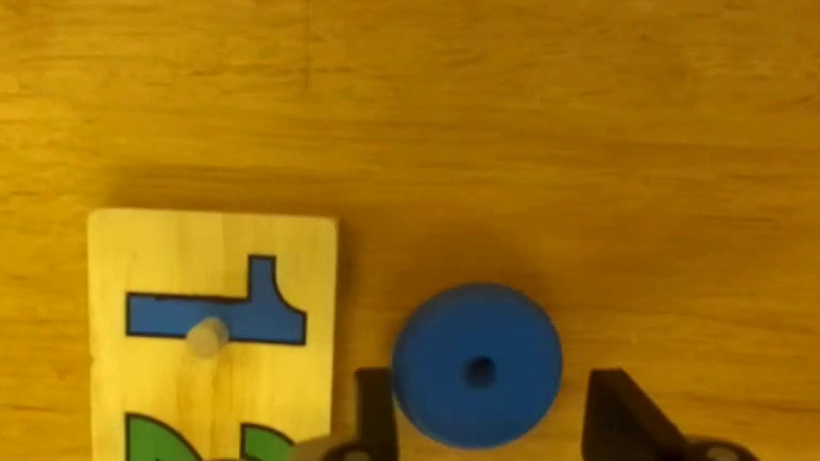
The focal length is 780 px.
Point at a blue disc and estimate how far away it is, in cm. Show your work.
Pixel: (476, 339)
Opposite edges: (392, 365), (562, 365)
Span in pixels = 562 - 392 = 170 px
Actual span ≈ 3.7 cm
Distance from the camera = focal length · actual span / span in pixels = 780 · 3.7 / 170 = 17.0 cm
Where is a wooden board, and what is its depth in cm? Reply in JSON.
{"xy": [167, 381], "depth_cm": 17.7}
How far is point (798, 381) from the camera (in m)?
0.18
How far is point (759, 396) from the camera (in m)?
0.18
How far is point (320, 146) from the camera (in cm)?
17.2
